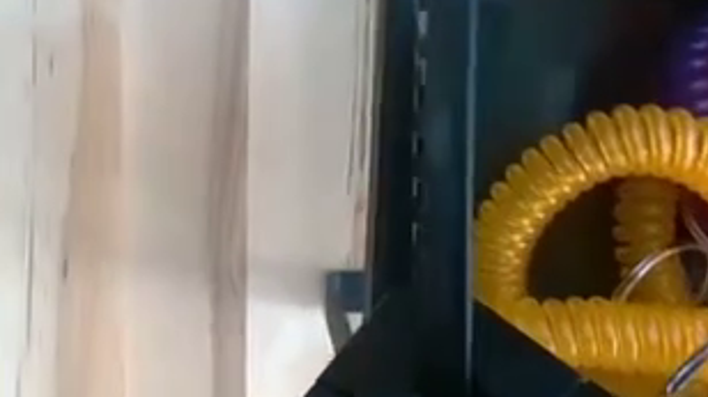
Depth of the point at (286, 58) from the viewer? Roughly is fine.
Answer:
26 centimetres
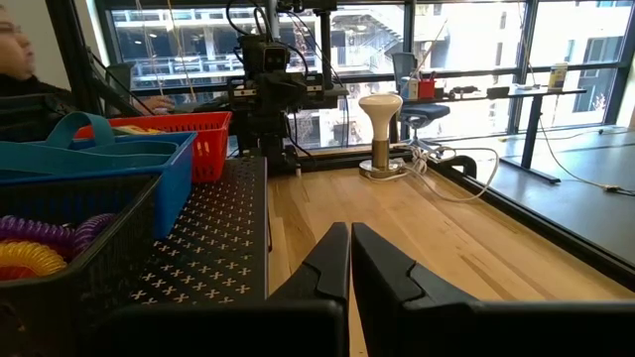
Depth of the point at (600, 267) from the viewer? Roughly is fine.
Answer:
39 centimetres
